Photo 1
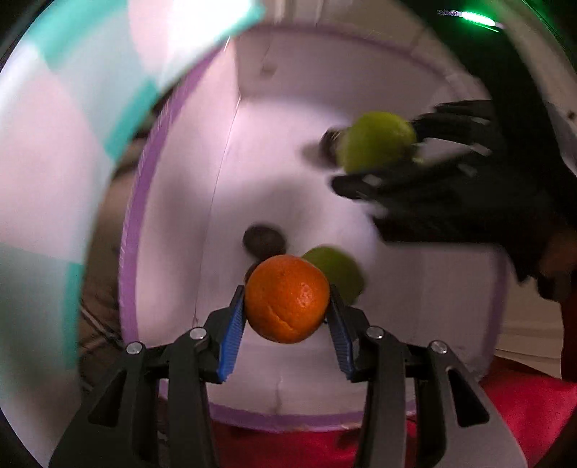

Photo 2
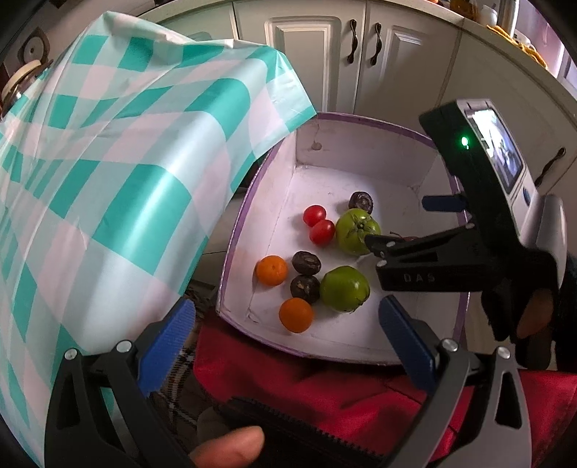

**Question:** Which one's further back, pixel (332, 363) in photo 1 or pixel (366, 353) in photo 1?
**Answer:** pixel (332, 363) in photo 1

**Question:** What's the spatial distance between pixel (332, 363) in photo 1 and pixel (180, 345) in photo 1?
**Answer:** about 6.5 inches

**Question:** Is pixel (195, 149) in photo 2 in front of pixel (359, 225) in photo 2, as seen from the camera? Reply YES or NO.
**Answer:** YES

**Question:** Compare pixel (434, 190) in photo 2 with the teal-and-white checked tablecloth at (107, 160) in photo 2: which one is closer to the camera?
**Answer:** the teal-and-white checked tablecloth at (107, 160) in photo 2

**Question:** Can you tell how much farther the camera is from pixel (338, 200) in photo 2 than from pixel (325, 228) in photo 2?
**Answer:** about 2.0 inches

